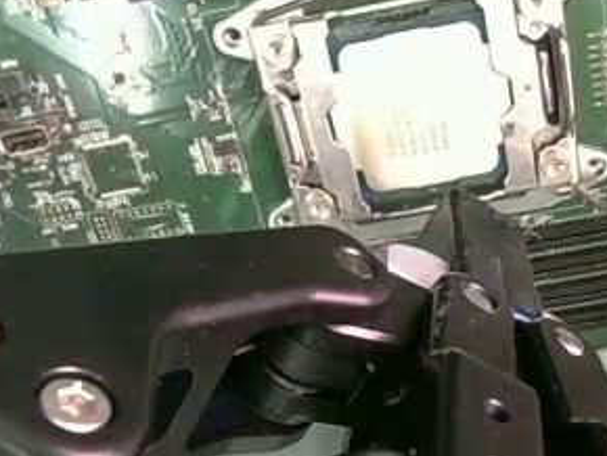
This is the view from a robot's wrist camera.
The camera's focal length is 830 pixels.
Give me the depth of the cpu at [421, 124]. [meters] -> about 0.232 meters
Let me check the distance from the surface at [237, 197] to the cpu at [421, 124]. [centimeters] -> about 6.1 centimeters
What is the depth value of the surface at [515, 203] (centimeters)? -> about 24.6 centimeters
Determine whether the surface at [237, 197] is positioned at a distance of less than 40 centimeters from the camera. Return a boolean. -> true
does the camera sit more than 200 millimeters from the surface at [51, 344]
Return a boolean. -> false
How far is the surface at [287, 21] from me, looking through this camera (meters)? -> about 0.229 meters
